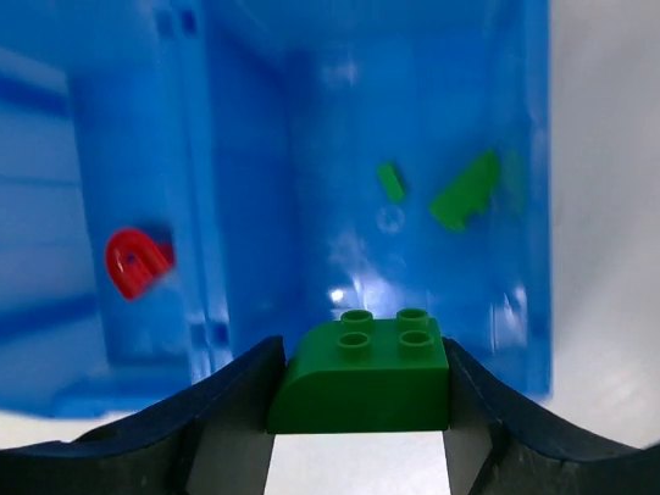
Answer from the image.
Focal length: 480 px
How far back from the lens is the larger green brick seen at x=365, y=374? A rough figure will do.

About 12 centimetres from the camera.

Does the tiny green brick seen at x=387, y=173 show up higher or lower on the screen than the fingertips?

In the 2D image, the tiny green brick seen at x=387, y=173 appears higher than the fingertips.

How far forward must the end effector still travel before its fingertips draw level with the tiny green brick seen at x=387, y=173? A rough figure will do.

17 centimetres more.

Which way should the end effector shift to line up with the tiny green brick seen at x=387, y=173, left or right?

Going by the photo, right.

